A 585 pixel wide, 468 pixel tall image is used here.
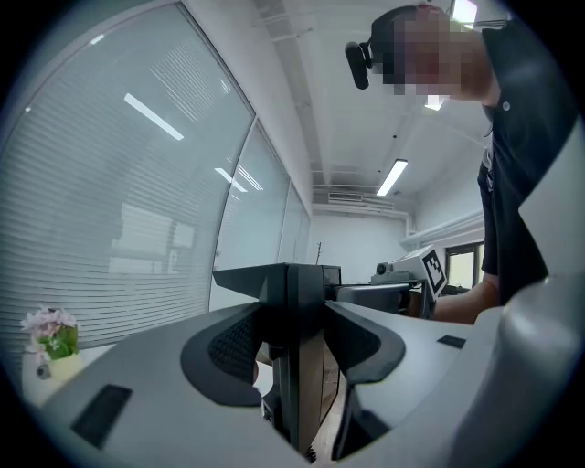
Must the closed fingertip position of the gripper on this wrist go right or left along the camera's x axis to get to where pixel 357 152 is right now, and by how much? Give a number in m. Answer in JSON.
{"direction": "right", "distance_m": 1.228}

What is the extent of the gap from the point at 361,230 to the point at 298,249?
192.9 cm

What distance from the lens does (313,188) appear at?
3.515m

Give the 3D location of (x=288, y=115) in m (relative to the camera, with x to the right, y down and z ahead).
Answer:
(-0.059, -1.603, 1.502)

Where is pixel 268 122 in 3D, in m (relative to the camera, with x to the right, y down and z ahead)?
(-0.235, -1.077, 1.094)

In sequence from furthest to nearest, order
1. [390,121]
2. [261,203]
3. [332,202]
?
1. [332,202]
2. [390,121]
3. [261,203]

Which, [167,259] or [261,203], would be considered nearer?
[167,259]

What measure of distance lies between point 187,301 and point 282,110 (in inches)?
81.13

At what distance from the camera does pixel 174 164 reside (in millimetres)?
461

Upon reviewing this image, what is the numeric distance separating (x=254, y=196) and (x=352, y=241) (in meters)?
2.998

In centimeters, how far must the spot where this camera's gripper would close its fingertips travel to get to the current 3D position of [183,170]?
75.1

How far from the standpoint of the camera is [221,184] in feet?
2.504

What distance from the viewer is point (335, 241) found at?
350.4cm

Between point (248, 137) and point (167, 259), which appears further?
point (248, 137)

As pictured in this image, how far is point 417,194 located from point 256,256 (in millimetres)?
3858

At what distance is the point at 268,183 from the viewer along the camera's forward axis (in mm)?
1318

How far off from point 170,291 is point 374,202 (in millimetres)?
3867

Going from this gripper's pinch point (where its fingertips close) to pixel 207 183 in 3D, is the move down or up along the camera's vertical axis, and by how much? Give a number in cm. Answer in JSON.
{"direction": "up", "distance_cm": 34.0}

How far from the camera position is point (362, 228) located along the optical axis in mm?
3454

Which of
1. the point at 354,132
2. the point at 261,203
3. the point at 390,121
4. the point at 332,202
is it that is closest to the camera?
the point at 261,203

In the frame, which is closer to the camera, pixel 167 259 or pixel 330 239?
pixel 167 259

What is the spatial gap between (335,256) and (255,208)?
2.735 m

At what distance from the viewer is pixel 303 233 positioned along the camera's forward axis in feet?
9.615

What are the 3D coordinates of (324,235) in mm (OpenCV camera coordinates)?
(835, 7, 3621)

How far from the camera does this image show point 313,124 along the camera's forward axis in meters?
1.934

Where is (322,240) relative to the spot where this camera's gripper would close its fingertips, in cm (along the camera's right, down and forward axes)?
(76.8, 9.9, 347.1)

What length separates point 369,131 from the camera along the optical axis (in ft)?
5.705
